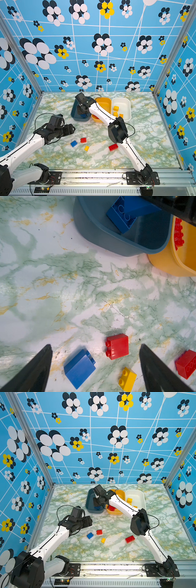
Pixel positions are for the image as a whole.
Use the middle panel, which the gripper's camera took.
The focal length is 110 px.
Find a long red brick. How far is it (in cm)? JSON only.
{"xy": [187, 363], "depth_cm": 26.7}
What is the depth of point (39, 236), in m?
0.163
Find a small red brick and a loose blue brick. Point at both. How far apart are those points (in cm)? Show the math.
Small red brick: pixel (117, 346), depth ≈ 19.6 cm
Loose blue brick: pixel (79, 367), depth ≈ 16.8 cm
Difference across the image ≈ 6.6 cm
Depth difference = 19.6 − 16.8 = 2.8 cm
Straight-line distance = √(difference across the image² + depth difference²) = √(6.6² + 2.8²) = 7.2 cm
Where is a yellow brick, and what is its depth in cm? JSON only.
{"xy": [127, 379], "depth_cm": 20.3}
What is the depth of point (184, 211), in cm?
8.4
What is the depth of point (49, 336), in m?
0.166
